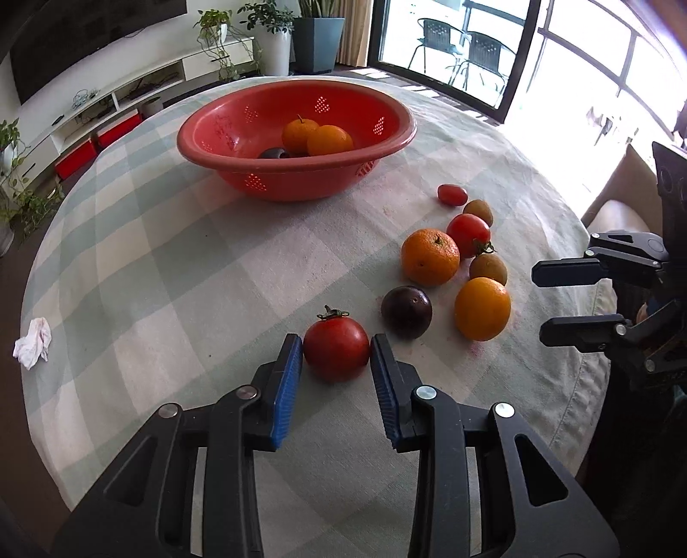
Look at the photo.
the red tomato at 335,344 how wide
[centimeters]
Just about 3 cm.
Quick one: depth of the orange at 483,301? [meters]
0.13 m or so.
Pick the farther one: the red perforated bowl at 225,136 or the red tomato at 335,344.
The red perforated bowl, I'd say.
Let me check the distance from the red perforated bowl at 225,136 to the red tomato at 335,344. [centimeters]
It comes to 22 cm.
